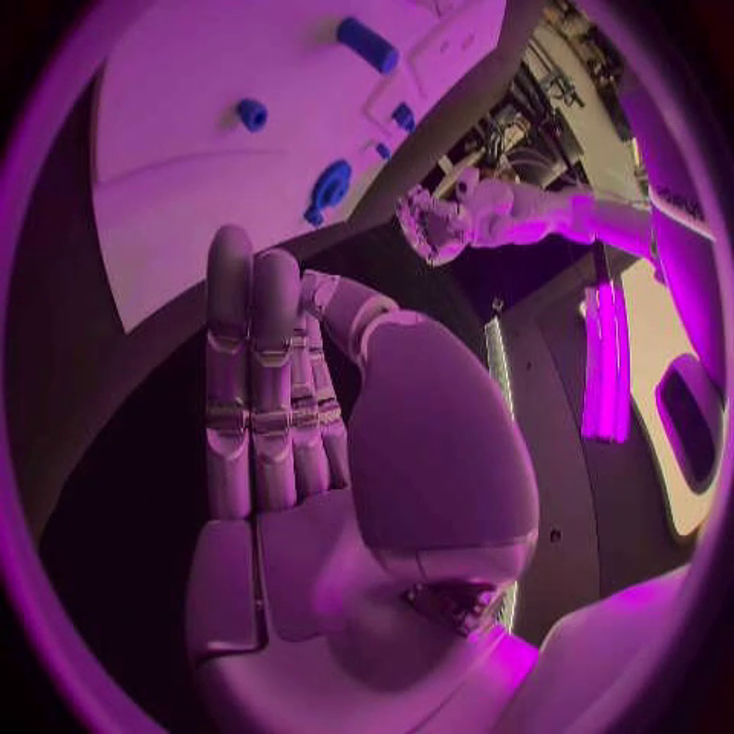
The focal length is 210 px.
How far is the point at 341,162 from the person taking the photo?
0.647ft

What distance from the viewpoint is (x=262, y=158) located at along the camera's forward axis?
0.11 metres

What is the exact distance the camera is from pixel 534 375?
69.53 inches

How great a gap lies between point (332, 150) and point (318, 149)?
0.080 ft

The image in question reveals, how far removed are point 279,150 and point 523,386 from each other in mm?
2510

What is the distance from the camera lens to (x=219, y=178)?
3.81 inches

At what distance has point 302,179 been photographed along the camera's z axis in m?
0.17

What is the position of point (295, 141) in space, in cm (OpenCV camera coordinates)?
(-5.4, -15.0, 12.6)

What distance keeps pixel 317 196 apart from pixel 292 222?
0.04 metres

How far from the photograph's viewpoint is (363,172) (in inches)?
10.23

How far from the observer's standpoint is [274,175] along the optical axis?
13.9 centimetres

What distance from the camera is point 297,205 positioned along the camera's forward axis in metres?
0.21

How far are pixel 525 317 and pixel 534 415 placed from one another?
117.0 centimetres

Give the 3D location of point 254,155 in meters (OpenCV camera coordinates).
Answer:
(-0.077, -0.123, 0.107)

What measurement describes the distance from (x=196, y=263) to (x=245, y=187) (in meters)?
0.07

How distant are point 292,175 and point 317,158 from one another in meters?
0.03

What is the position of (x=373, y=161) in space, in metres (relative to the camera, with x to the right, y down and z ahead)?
(0.018, -0.250, 0.253)

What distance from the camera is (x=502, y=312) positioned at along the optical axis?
99.11 inches
